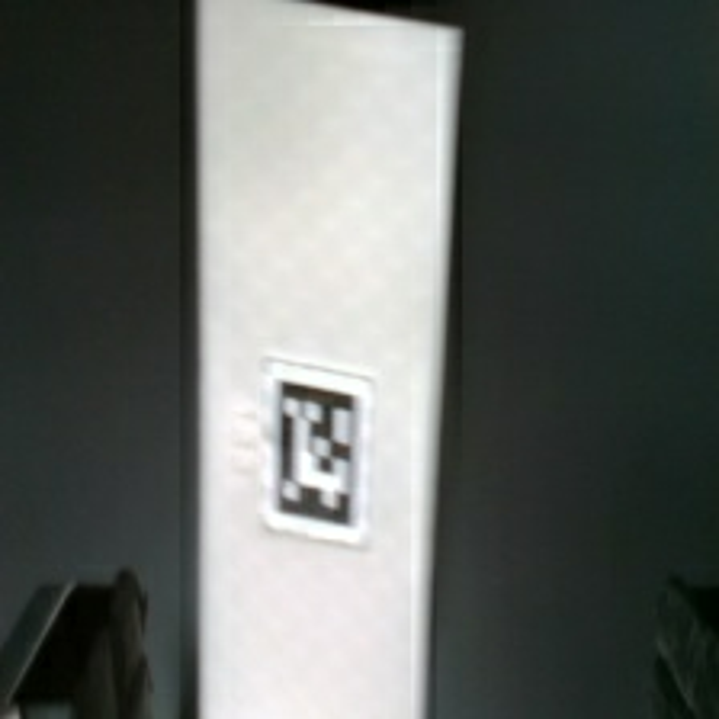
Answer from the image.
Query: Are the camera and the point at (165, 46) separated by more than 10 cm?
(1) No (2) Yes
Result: (2)
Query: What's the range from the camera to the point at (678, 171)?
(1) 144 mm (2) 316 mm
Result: (1)
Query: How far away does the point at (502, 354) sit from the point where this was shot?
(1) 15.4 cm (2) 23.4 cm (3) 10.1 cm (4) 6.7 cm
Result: (1)
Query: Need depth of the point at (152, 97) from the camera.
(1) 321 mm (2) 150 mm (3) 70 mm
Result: (2)
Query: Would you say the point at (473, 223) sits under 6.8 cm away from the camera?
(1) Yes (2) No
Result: (2)
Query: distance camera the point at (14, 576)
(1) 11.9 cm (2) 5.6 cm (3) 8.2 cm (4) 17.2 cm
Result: (4)
